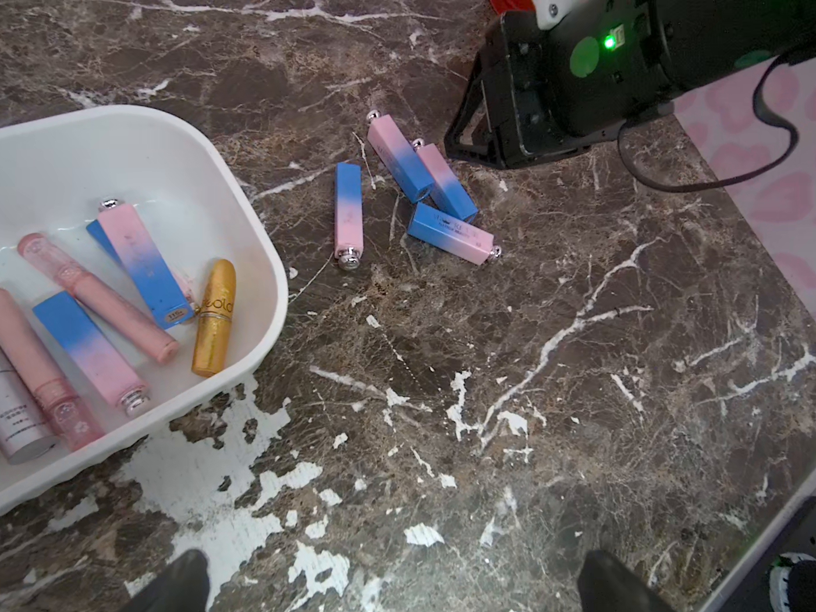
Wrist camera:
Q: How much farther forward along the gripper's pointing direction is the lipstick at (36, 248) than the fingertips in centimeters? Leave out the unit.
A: 17.2
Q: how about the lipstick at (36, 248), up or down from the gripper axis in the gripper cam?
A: up
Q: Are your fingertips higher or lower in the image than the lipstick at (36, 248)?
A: lower
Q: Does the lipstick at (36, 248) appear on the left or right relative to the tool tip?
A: left
